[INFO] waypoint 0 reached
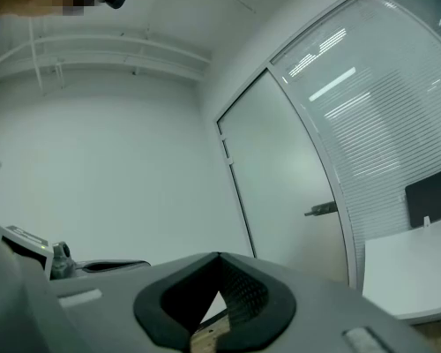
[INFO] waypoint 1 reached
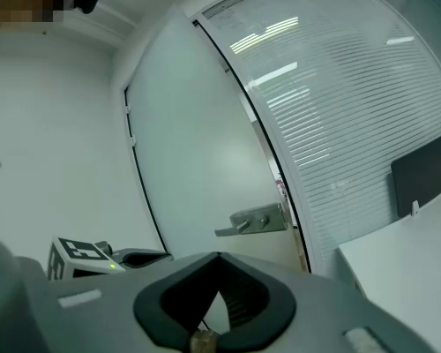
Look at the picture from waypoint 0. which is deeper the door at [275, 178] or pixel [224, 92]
pixel [224, 92]

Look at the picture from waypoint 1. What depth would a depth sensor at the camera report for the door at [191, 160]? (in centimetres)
around 68.4 centimetres

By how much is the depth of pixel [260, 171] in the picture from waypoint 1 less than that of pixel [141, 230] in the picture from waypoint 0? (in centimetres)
44.9 centimetres

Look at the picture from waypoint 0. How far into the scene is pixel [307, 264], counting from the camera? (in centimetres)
around 76.8 centimetres

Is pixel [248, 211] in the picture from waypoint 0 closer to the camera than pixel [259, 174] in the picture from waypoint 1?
no

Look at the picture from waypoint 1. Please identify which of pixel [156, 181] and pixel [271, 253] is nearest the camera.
pixel [271, 253]

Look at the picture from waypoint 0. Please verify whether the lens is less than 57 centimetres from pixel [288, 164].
no

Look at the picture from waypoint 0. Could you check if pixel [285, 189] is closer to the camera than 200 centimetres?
yes

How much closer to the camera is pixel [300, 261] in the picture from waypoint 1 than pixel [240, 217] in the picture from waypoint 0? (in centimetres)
83.8 centimetres

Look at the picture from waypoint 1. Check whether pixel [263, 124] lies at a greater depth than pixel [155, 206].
no

